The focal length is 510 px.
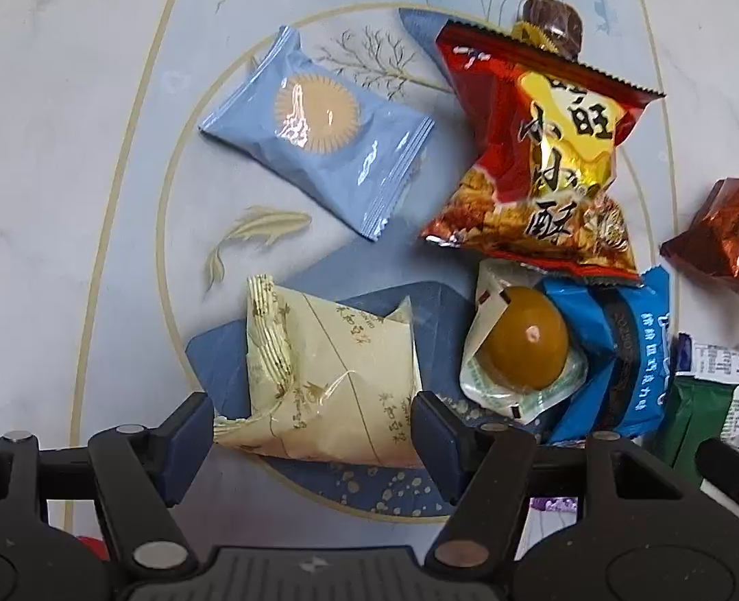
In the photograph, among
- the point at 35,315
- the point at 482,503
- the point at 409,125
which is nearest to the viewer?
the point at 482,503

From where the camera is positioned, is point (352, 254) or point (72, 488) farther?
point (352, 254)

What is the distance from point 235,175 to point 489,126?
10.7cm

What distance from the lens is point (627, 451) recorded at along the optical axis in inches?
3.48

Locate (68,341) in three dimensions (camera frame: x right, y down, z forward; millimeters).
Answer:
(-122, 18, 184)

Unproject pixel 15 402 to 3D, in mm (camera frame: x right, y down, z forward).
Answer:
(-147, 45, 176)

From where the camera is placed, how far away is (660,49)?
0.906 feet

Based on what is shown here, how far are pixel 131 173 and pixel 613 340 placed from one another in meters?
0.213

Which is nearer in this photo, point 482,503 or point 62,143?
point 482,503

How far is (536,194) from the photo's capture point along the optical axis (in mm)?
174

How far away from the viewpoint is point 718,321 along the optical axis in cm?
26.1

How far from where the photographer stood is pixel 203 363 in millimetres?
197

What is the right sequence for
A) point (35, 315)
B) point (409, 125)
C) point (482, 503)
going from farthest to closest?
point (409, 125) > point (35, 315) > point (482, 503)

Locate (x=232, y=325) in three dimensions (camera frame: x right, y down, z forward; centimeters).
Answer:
(-5.5, 1.0, 20.1)

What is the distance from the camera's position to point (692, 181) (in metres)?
0.267

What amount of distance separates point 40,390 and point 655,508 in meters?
0.213

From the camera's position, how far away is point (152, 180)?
19.8cm

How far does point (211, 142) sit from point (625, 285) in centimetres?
19.1

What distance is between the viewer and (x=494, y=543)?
6.5 cm

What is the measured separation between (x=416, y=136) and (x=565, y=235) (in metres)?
0.079

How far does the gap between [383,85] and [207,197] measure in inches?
3.84

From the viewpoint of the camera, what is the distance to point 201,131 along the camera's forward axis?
20.5cm

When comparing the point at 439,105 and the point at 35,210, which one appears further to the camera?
the point at 439,105
